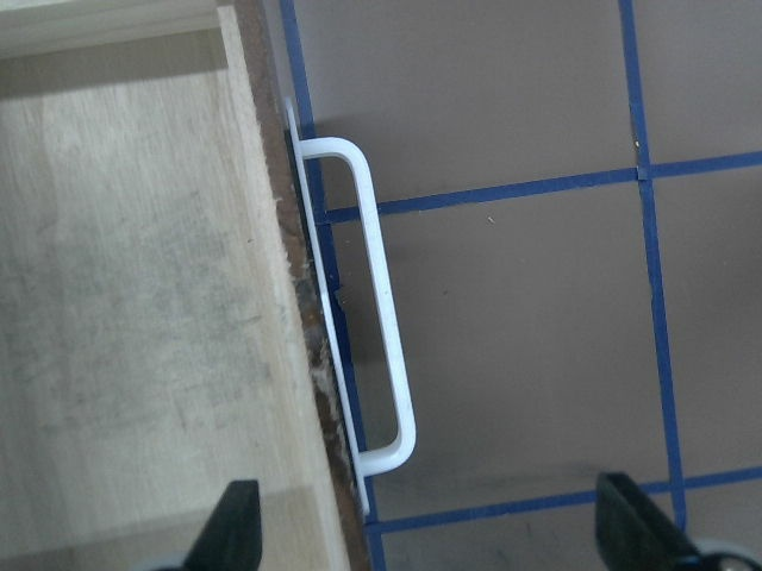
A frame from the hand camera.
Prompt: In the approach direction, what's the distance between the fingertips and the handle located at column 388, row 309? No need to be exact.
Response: Approx. 0.12 m.

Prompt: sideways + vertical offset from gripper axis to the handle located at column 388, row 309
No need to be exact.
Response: Left: 0.01 m, up: 0.04 m.

